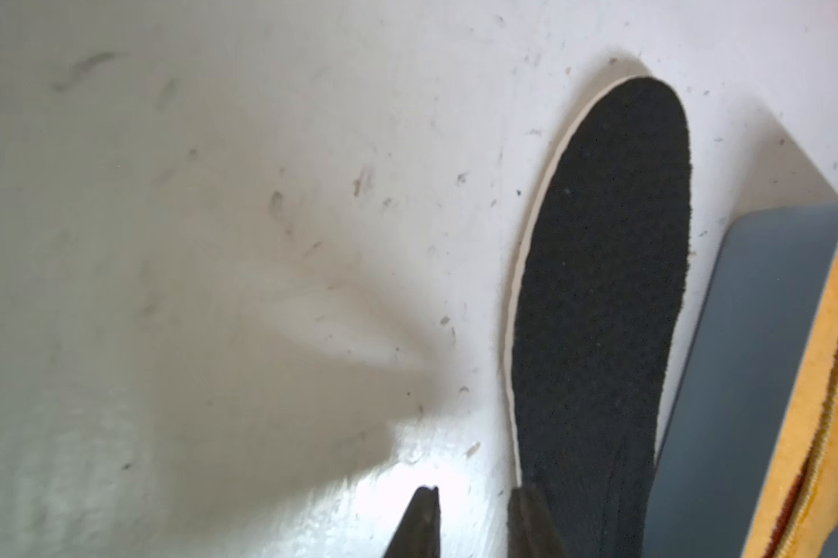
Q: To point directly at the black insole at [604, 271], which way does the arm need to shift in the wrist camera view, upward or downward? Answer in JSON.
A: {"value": "up"}
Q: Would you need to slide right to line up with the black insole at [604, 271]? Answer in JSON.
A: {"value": true}
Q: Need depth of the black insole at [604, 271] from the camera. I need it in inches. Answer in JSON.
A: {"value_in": 5.2}
